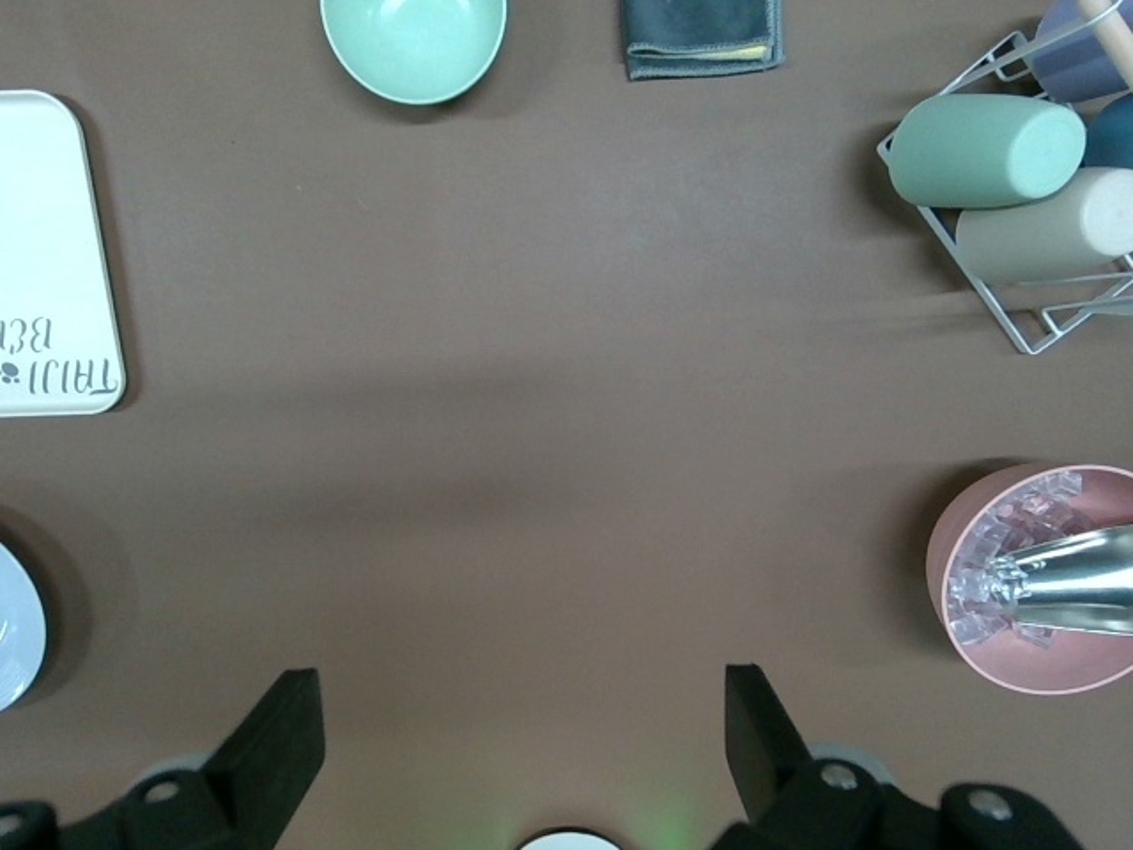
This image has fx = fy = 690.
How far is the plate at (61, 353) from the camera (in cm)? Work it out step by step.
Physical size ≈ 26.4 cm
Edge pixels: (62, 105), (62, 413)
Size in the image = 413 - 105 = 308 px
Depth = focal length * physical size / size in the image = 690 * 26.4 / 308 = 59.1 cm
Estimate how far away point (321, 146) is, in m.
0.567
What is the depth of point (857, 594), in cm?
63.8
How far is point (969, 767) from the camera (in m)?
0.673
